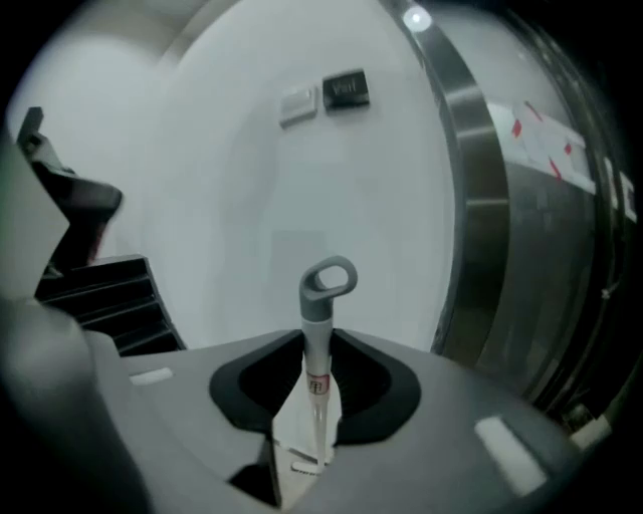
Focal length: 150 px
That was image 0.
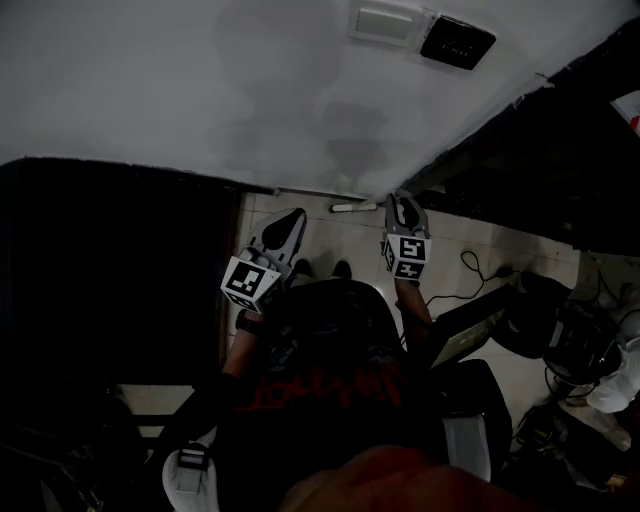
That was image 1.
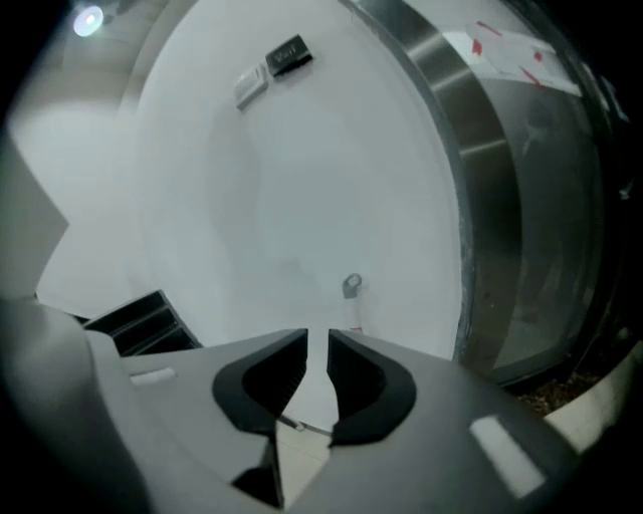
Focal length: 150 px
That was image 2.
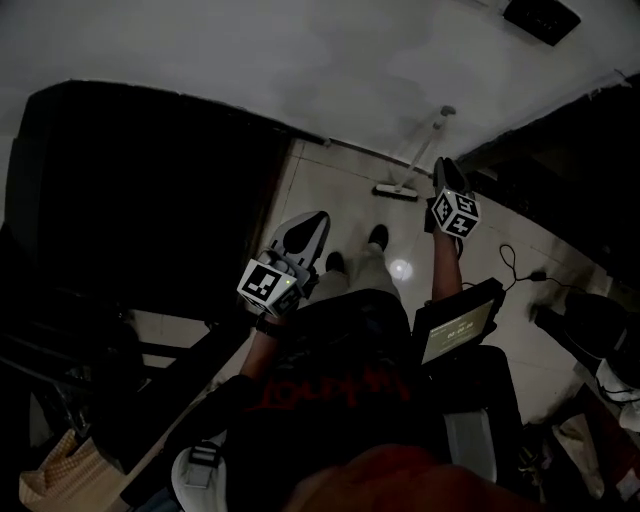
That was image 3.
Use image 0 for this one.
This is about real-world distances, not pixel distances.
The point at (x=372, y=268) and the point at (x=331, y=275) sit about 70 mm from each other.
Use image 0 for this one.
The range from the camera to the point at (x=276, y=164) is 269 mm.
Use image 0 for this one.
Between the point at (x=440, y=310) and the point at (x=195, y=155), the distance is 786 mm.
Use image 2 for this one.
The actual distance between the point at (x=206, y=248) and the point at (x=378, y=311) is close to 463 mm.
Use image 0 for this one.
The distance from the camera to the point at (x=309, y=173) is 247 mm.
